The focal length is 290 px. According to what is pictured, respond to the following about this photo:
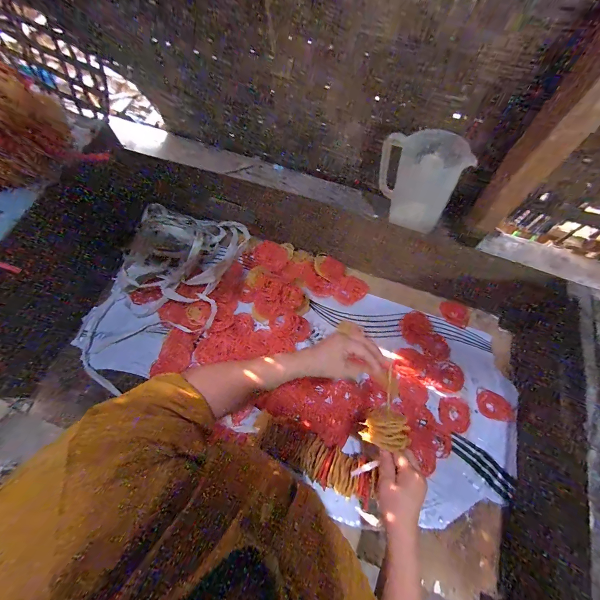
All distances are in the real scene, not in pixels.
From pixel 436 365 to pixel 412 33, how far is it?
23.38 inches

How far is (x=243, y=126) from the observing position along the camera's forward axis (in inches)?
26.03

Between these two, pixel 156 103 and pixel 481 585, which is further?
pixel 156 103

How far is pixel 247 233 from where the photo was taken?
738 mm

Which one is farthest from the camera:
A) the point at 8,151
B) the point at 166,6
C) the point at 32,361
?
the point at 32,361

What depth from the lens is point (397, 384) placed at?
60.3 centimetres

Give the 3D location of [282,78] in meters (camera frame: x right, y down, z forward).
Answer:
(-0.033, -0.430, 0.560)

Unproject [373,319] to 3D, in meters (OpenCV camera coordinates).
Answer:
(0.171, 0.046, 0.665)

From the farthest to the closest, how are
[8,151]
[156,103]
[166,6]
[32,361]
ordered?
1. [156,103]
2. [32,361]
3. [166,6]
4. [8,151]

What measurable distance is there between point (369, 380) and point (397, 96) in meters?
0.54

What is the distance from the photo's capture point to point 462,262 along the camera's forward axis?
0.62m

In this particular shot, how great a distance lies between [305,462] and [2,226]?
629mm

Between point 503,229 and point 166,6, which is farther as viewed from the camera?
point 503,229

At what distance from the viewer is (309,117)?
1.956 feet

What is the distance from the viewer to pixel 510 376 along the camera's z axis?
603mm

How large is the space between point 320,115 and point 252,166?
20.5 centimetres

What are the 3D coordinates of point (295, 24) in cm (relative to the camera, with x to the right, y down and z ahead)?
(-0.8, -46.1, 48.2)

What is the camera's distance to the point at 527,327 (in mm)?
591

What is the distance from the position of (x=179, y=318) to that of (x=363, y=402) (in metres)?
0.43

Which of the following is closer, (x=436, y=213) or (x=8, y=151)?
(x=8, y=151)

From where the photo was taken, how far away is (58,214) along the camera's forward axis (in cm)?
52.4

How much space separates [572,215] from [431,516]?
64.9 cm

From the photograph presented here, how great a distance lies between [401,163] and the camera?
56.9cm
